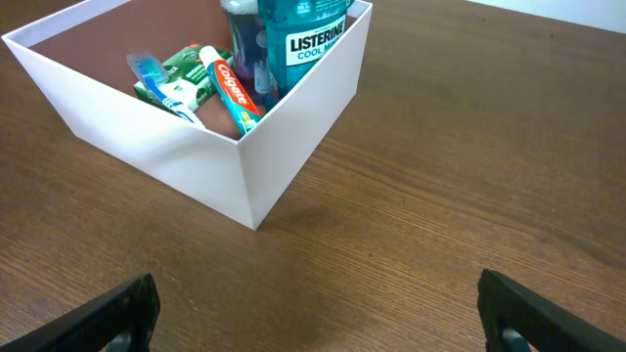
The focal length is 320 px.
[request] how far is the Colgate tube at (x=233, y=90) off the gripper line vertically in the hand cam
Roughly is fine. Tell me briefly.
[reply] Approximately 23 mm up.
[request] how far the small green carton at (x=191, y=72) from gripper fingers
Roughly is fine. Tell me briefly.
[reply] 268 mm in a straight line.
[request] For alignment with the blue Listerine bottle at (x=308, y=35), what lateral step should the arm take? Roughly is fine. Tell me briefly.
[reply] About 2 mm to the left.
[request] Up-down offset from the TCP line to the blue Listerine bottle at (x=308, y=35), per the wrist camera? Roughly is fine. Tell me briefly.
[reply] 68 mm up relative to the gripper axis.
[request] Exercise: find the lateral displacement from the fingertips to the Colgate tube at (x=233, y=90). Roughly is fine. Tell me briefly.
[reply] Approximately 68 mm to the left.
[request] how far forward along the approach axis is the Colgate tube at (x=233, y=90) relative to the finger tips
Roughly is fine. Tell me briefly.
[reply] Around 210 mm forward.
